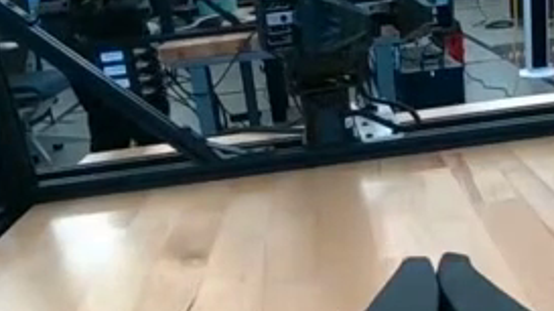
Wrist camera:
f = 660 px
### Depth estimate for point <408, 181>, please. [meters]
around 0.649 metres

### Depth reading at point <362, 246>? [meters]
around 0.531 metres

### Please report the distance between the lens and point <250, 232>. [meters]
around 0.597 metres

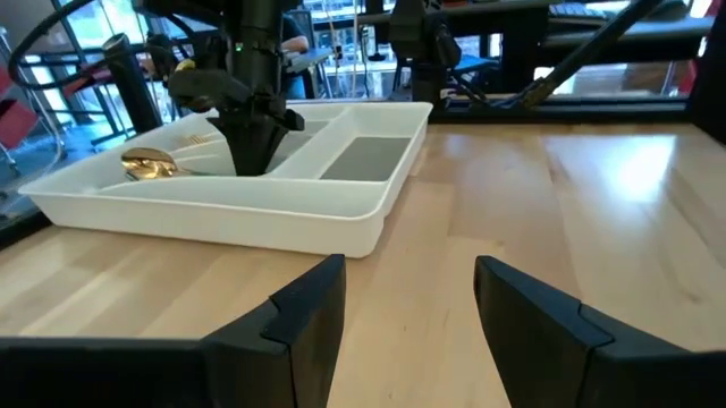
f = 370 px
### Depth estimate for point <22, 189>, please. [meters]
around 0.369 metres

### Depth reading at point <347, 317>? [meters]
around 0.246 metres

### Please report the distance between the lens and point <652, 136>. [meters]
around 0.458 metres

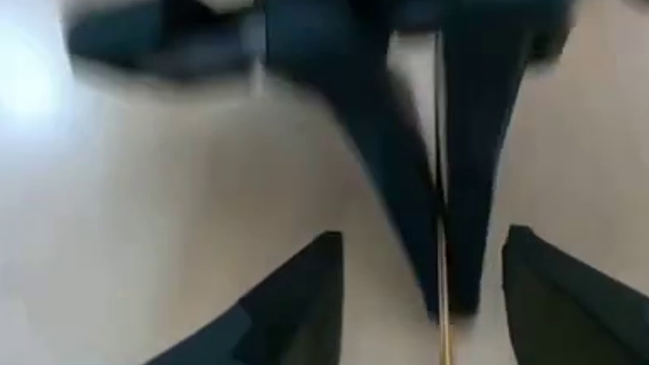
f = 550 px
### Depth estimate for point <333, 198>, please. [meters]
around 0.174 metres

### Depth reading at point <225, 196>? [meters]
around 0.179 metres

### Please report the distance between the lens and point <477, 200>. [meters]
around 0.144 metres

